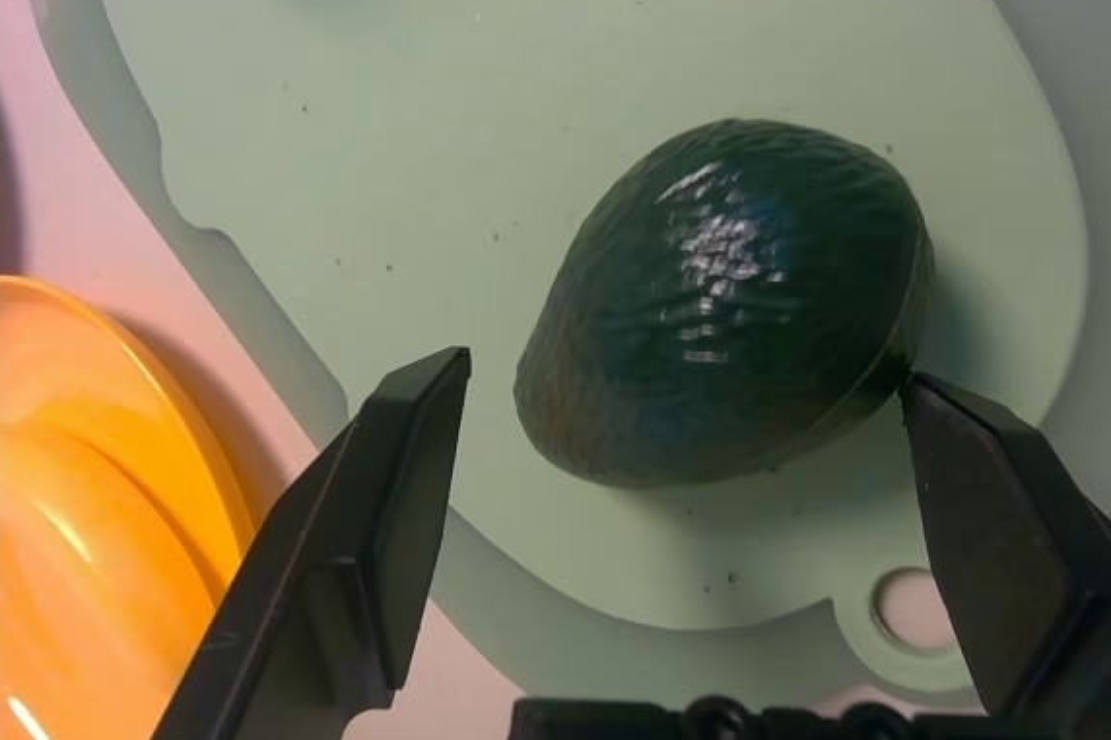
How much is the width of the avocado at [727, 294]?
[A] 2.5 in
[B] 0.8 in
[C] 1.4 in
[A]
